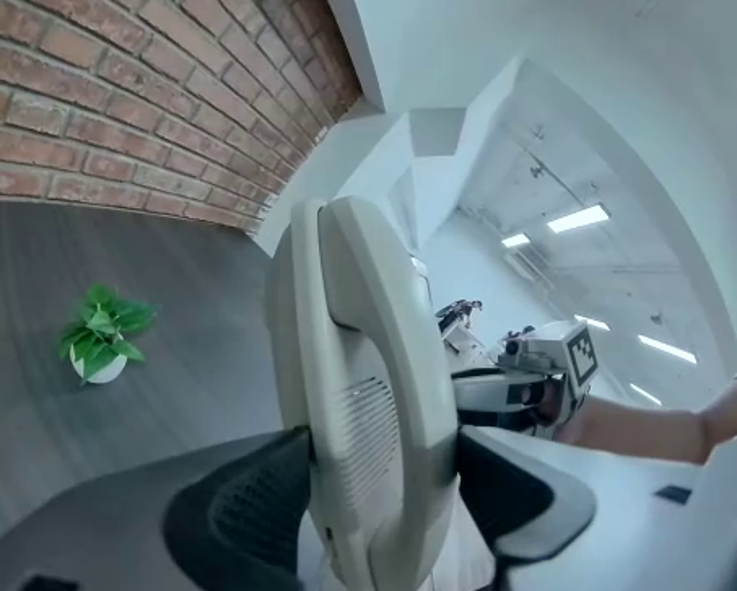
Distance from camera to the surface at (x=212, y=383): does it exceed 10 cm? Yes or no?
yes
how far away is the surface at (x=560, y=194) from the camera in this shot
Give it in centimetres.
around 260.3 cm
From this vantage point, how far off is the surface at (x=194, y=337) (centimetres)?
around 33.8 cm
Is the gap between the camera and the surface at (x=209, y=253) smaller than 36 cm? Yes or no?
no
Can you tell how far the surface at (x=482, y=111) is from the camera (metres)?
around 0.871 m
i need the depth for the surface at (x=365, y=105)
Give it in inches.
around 31.4 in
